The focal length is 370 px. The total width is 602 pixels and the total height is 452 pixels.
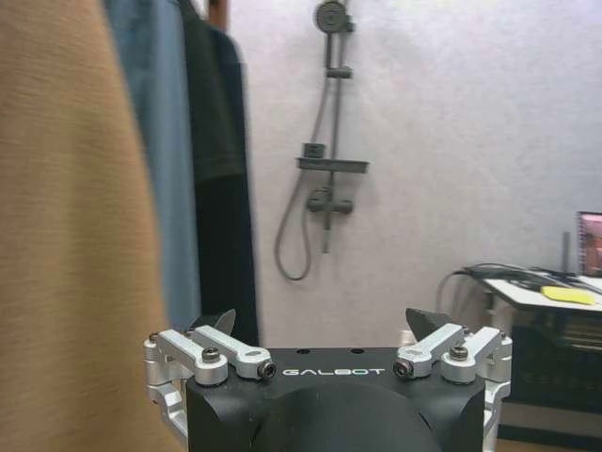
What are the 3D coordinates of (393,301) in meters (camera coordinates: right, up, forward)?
(0.383, -0.300, 1.573)

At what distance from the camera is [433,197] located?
59.43 inches

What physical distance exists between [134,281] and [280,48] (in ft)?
4.981

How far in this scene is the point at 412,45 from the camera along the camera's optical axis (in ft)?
4.776

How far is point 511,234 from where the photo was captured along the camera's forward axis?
1490 mm

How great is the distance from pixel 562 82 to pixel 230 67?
149.7 cm

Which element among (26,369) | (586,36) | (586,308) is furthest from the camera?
(586,36)

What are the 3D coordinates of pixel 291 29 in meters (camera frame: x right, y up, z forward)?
(-0.050, 0.820, 1.502)

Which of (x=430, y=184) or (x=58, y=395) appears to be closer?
(x=58, y=395)

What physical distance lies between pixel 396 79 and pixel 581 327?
1.066 m

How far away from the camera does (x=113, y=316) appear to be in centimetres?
20.2

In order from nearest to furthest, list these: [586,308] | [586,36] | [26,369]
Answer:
1. [26,369]
2. [586,308]
3. [586,36]

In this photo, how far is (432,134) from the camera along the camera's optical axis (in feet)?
4.866

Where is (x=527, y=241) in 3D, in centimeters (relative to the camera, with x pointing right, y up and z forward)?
(90.2, -4.2, 148.6)

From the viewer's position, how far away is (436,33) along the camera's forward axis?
144.1 centimetres

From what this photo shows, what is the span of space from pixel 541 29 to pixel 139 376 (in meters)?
1.766

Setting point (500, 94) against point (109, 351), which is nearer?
point (109, 351)

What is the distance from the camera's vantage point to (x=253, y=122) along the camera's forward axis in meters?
1.556

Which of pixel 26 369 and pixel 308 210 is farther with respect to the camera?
pixel 308 210

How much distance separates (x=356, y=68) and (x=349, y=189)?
19.21 inches

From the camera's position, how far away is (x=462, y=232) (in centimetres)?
151.1

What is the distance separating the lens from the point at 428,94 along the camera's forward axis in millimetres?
1469

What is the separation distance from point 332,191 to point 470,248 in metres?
0.613
